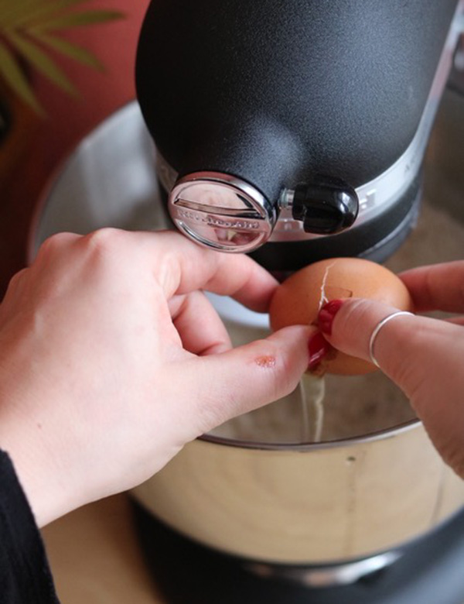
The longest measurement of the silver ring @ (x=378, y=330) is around 2 cm.
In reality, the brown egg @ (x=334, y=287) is 5 cm wide.
